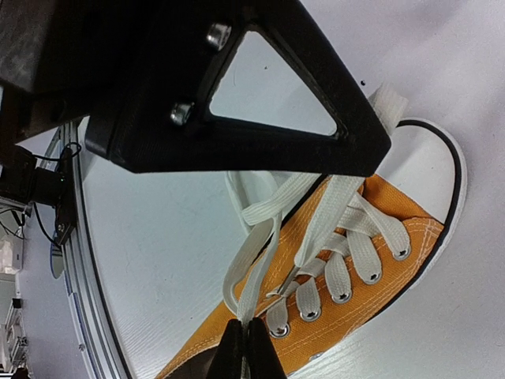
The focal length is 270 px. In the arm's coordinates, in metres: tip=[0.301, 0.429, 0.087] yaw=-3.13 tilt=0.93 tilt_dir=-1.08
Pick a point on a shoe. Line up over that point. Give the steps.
Shoe: at (360, 240)
Spot straight below the gripper: (252, 326)
Gap right in the image ≈ 0.036 m
Gap up in the image ≈ 0.034 m
Image right, in the arm's axes = (cos(yaw), sin(yaw)) = (cos(-3.13), sin(-3.13)) = (-1.000, -0.012)
Image up, in the arm's axes = (-sin(yaw), cos(yaw)) = (0.012, -1.000)
Move = gap right × image right + gap up × image up = 0.036 × (-1.000, -0.012) + 0.034 × (0.012, -1.000) = (-0.036, -0.034) m
Target = tip + move = (0.301, 0.429) + (-0.036, -0.034) = (0.265, 0.395) m
Length of the move = √((-0.036)² + (-0.034)²) = 0.050 m
Lined up before moving (within 0.02 m)? 0.050 ≥ 0.02, so no
